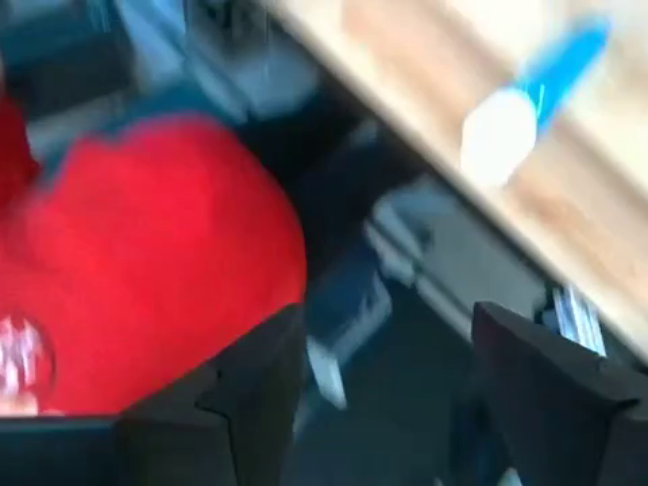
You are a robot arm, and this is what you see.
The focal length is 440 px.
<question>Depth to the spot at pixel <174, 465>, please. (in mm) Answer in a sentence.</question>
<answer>From the viewpoint of this photo, the spot at pixel <174, 465> is 44 millimetres away.</answer>
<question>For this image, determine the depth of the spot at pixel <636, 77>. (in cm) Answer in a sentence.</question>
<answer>The spot at pixel <636, 77> appears at a camera distance of 19.4 centimetres.</answer>
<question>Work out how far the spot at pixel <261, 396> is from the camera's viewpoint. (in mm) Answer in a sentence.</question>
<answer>The camera is separated from the spot at pixel <261, 396> by 70 millimetres.</answer>
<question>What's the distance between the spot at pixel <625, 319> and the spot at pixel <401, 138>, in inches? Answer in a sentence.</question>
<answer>The direct distance between the spot at pixel <625, 319> and the spot at pixel <401, 138> works out to 8.2 inches.</answer>
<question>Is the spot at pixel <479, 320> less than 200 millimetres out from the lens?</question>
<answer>Yes</answer>
